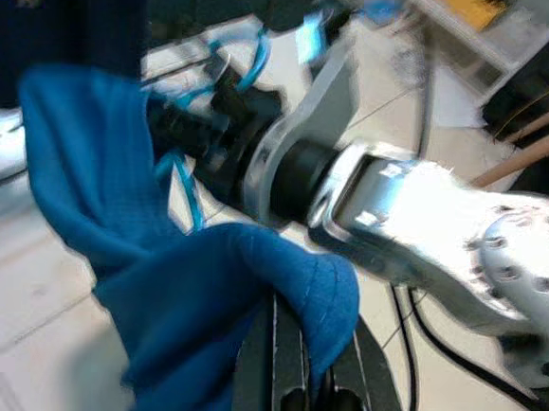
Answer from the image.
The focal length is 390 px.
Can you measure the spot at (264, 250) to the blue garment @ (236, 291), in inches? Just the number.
0.8
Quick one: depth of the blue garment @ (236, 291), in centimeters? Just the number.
10.7
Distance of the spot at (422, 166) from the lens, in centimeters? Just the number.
17.9
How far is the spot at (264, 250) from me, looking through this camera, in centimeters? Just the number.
9.2
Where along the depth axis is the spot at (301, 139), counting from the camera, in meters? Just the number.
0.198
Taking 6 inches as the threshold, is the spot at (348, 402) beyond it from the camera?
No
